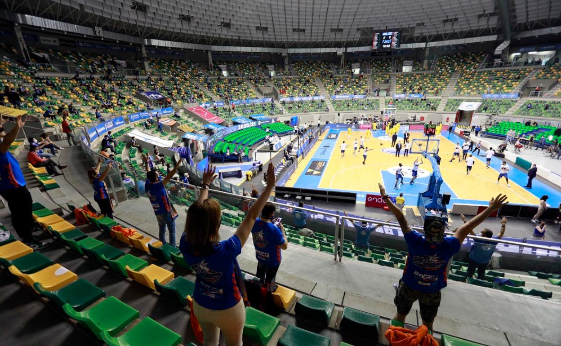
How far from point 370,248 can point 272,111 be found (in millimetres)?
35829

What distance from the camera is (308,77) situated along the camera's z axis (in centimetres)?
5134

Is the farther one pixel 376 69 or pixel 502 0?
pixel 376 69

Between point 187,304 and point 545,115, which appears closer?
point 187,304

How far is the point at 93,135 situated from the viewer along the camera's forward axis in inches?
661

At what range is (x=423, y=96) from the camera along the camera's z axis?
140 ft

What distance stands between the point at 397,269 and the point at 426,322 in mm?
2133

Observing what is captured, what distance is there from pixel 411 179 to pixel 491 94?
3146 cm

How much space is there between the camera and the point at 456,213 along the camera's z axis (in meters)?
13.1

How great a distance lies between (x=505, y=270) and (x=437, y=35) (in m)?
51.5

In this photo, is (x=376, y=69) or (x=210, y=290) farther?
(x=376, y=69)

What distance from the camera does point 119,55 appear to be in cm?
3709

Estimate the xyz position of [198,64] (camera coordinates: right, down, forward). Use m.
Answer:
(-14.29, -18.93, 45.66)

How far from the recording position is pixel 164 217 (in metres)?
4.94

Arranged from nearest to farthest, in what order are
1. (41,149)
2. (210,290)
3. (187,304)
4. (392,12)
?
(210,290) → (187,304) → (41,149) → (392,12)

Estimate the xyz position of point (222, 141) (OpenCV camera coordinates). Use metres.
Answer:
(-5.74, -3.08, 25.72)

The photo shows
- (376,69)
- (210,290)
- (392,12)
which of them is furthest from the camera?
(376,69)

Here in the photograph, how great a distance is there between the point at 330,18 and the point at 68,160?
42.5m

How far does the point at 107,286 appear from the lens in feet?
13.5

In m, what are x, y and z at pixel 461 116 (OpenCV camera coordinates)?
(26.35, -8.21, 37.97)

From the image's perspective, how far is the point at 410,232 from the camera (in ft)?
9.61

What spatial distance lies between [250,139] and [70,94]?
1684 centimetres

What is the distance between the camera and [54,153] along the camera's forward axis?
40.7ft
